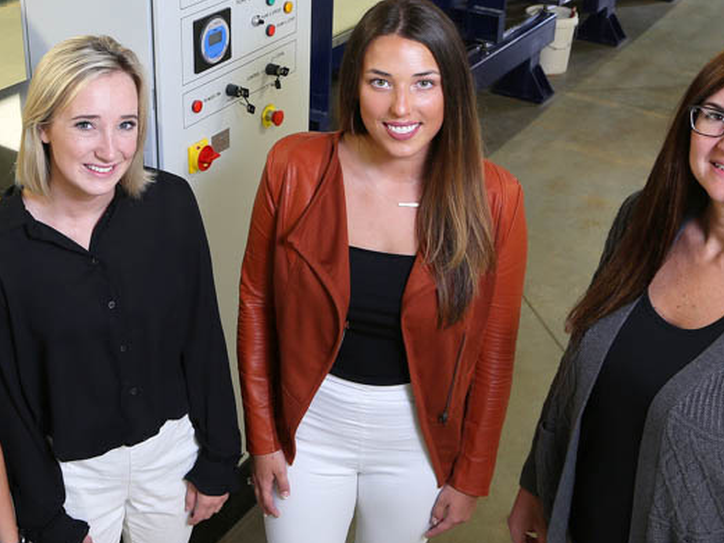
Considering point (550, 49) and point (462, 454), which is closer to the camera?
point (462, 454)

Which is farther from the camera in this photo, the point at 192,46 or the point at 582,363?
the point at 192,46

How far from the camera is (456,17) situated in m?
5.41

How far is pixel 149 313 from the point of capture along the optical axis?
1736 mm

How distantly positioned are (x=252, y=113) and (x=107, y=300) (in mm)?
908

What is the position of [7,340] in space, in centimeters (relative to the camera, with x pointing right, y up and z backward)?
(-55, -11, -164)

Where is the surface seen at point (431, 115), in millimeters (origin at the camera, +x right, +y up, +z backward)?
(104, 237, -1680)

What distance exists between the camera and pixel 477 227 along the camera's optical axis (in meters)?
1.75

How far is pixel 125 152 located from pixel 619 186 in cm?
344

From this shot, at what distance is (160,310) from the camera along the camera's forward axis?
5.75 feet

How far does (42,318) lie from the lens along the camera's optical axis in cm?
163

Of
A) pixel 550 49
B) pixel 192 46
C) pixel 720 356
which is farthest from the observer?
pixel 550 49

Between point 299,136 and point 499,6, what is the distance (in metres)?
3.56

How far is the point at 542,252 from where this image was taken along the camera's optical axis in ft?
13.9

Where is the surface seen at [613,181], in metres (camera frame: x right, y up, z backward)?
(1.06, 0.38, -4.77)

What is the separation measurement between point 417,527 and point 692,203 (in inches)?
29.1

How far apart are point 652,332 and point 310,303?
53 centimetres

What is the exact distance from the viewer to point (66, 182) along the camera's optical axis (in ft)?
5.33

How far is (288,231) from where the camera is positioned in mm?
1805

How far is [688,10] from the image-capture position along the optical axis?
6.95 meters

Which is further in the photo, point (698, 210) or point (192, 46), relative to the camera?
point (192, 46)

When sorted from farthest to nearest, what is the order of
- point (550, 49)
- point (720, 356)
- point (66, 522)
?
point (550, 49) > point (66, 522) > point (720, 356)

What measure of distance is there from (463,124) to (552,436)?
529mm
